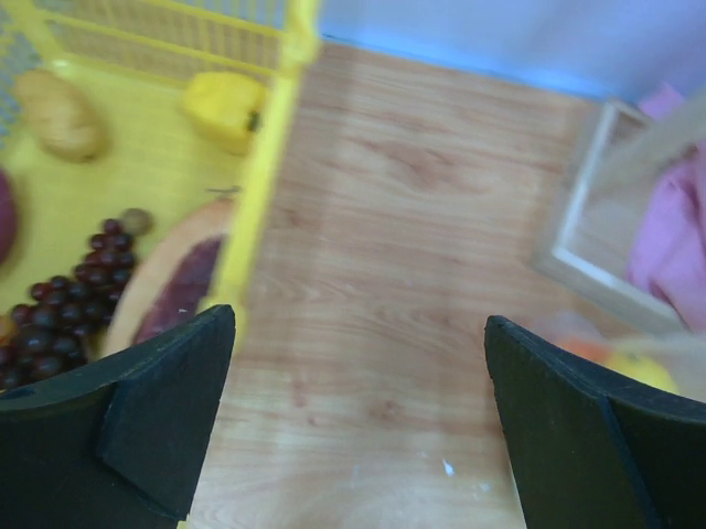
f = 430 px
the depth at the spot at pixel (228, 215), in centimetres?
About 42.0 cm.
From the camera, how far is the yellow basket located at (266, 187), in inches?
About 8.7 in.
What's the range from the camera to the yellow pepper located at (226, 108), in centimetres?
About 40.9 cm.
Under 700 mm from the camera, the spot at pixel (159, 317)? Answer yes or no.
Yes.
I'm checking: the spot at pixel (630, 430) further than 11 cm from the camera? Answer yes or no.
No.
